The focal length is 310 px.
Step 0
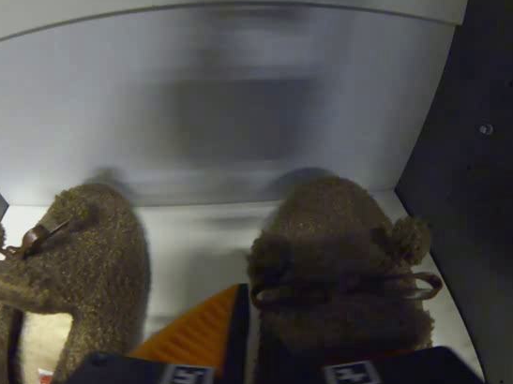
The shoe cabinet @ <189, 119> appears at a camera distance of seventeen centimetres.
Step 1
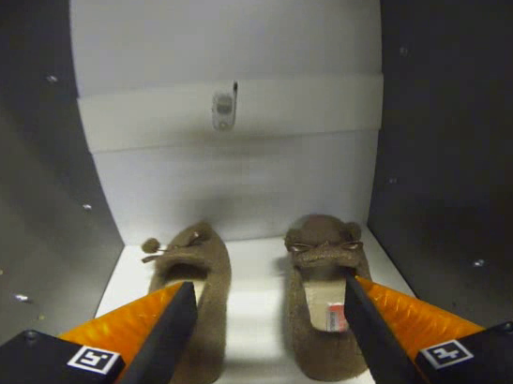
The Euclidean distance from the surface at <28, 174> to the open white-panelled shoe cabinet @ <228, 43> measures twenty-four centimetres.
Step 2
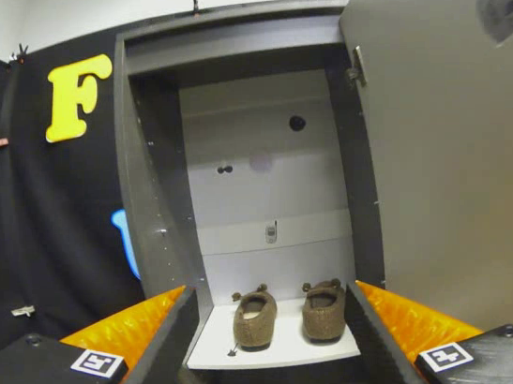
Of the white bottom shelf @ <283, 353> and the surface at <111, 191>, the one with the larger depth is the surface at <111, 191>.
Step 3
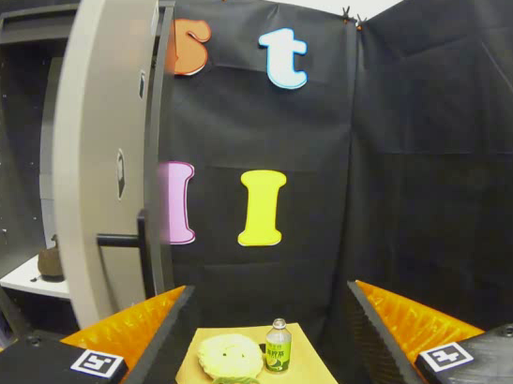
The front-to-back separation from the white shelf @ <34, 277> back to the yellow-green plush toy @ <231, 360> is eleven centimetres.
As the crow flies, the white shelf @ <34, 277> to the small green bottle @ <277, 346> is fifty-five centimetres.
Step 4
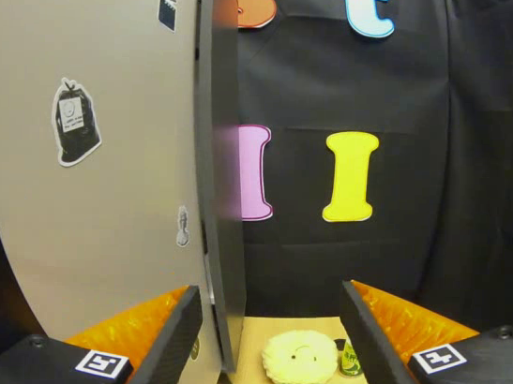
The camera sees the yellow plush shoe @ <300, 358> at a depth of fifty-two centimetres.
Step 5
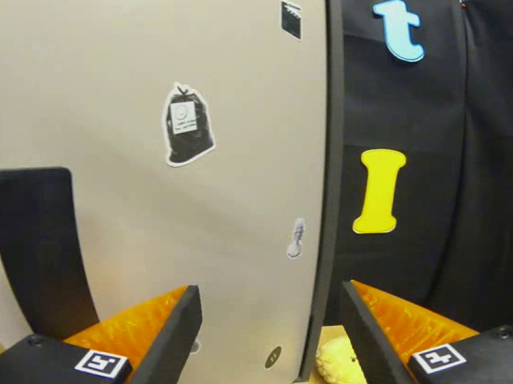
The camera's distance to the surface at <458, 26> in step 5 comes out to eighty centimetres.
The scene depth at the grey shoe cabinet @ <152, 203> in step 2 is forty-six centimetres.
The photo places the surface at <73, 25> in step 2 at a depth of eighty-six centimetres.
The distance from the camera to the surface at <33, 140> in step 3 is sixty-two centimetres.
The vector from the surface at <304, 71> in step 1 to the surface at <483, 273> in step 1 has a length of twenty-eight centimetres.
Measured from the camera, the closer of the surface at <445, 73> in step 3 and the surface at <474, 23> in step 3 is the surface at <474, 23> in step 3.
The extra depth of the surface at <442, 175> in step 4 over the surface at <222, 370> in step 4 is thirty-nine centimetres.
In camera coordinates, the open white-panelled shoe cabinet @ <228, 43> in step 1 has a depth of twenty-seven centimetres.
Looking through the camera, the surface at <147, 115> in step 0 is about seventeen centimetres away.
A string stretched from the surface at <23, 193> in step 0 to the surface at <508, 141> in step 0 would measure thirty-four centimetres.
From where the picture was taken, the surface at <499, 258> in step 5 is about seventy-four centimetres away.
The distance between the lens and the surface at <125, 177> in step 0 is twenty-one centimetres.
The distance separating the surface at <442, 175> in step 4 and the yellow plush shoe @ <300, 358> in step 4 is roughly seventy-five centimetres.
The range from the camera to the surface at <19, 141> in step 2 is eighty-three centimetres.
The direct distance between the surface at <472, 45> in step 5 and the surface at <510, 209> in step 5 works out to sixty-nine centimetres.
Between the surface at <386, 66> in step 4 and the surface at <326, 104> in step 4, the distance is twenty-four centimetres.
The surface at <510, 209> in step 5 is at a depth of seventy-one centimetres.
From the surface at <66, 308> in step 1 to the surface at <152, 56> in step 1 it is thirty centimetres.
